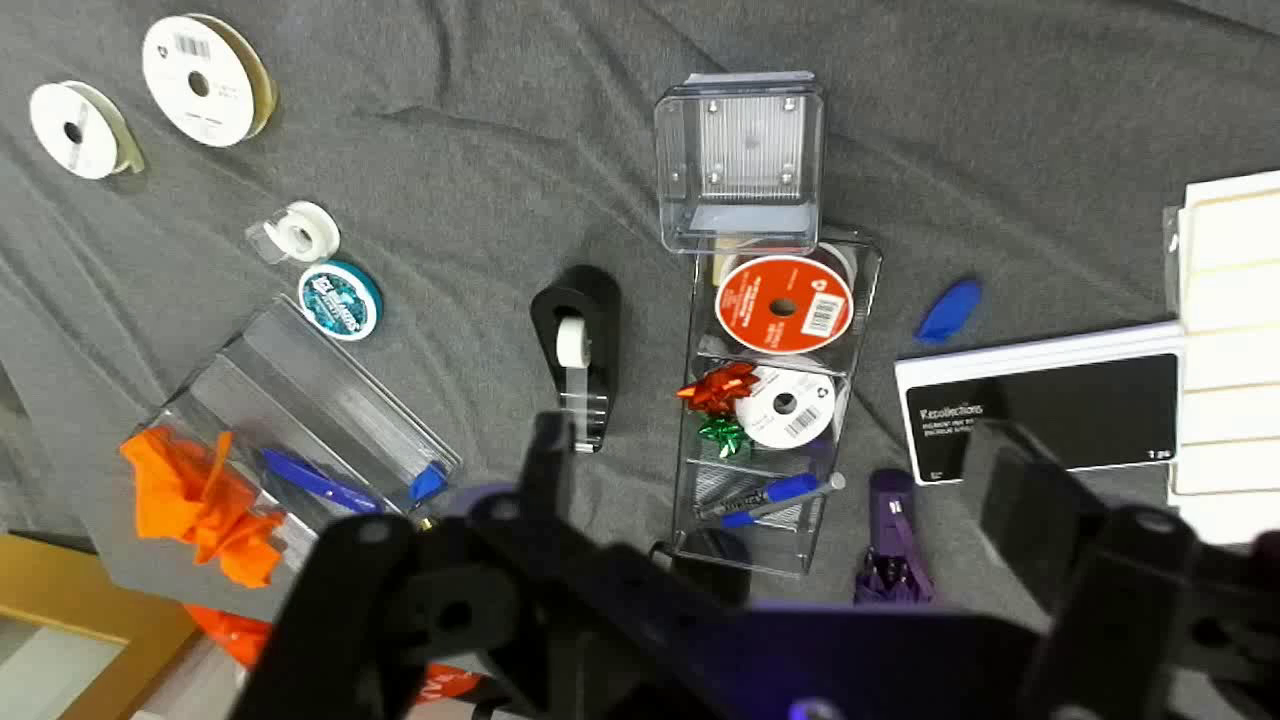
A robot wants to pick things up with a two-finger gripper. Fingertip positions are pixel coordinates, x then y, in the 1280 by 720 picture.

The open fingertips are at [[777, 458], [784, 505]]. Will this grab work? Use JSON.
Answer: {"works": true}

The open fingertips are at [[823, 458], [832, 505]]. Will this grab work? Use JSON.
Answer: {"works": false, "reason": "off_balance"}

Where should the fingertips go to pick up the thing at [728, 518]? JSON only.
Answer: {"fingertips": [[747, 465], [794, 511]]}

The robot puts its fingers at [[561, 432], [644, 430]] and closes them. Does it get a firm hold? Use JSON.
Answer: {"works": false, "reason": "off_balance"}

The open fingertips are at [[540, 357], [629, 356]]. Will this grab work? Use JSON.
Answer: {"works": true}

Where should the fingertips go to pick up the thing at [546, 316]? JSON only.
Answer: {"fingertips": [[535, 343], [630, 348]]}

